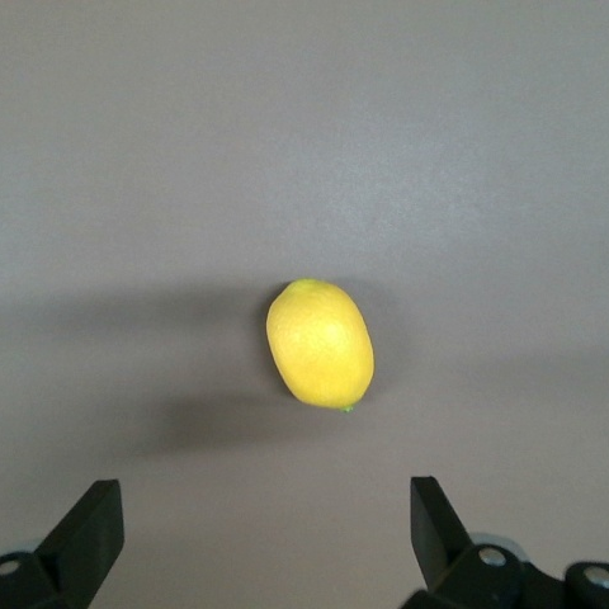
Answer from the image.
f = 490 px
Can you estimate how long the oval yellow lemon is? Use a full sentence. Measured along its longest side, the oval yellow lemon is about 8.4 cm.
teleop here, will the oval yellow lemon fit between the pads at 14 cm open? yes
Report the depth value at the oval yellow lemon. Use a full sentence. The distance between the lens and the oval yellow lemon is 28.4 cm.
